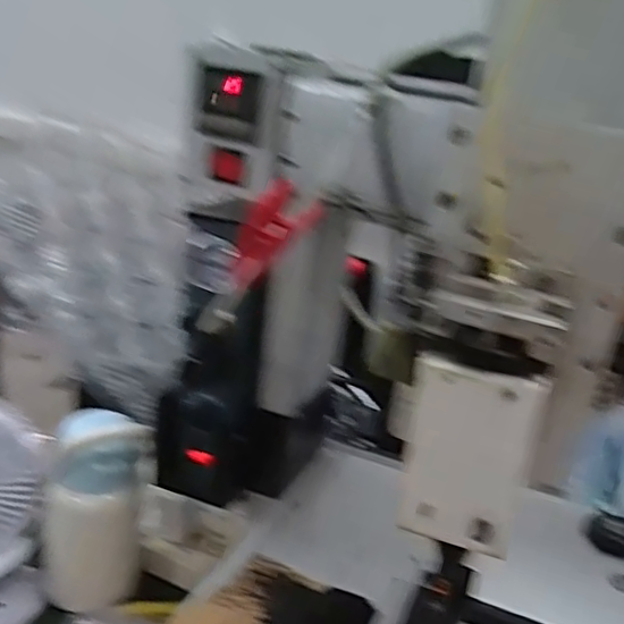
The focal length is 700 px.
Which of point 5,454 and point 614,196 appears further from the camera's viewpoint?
point 5,454

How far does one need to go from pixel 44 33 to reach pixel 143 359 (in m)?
1.021

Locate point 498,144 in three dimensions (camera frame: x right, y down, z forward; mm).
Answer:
(100, -89, 372)

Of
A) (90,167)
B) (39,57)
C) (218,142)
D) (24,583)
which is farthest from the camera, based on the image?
(39,57)

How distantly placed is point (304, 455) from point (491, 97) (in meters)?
0.362

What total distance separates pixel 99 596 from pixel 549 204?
0.537 m

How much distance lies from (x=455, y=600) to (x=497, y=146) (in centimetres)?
25.0

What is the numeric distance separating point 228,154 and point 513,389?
0.975 ft

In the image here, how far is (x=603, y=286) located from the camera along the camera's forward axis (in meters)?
0.359

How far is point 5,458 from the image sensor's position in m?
0.590

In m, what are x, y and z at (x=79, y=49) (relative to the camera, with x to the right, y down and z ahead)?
(-0.481, -0.545, 1.493)

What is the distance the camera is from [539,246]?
37.2 cm

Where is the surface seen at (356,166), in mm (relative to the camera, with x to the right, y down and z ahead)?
(30, -96, 465)

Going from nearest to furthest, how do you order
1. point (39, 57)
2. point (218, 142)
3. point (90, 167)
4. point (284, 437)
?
point (218, 142) → point (284, 437) → point (90, 167) → point (39, 57)

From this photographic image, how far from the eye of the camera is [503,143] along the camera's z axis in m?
0.371

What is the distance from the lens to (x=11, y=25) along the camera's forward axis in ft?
4.597

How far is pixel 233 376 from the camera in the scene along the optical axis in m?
0.559

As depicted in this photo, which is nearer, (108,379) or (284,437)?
(284,437)

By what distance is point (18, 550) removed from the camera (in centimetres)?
62.7

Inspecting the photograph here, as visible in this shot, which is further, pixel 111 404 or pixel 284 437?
pixel 111 404

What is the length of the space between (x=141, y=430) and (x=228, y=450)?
90mm

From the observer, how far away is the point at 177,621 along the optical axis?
0.441 m

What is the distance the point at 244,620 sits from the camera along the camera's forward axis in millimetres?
451
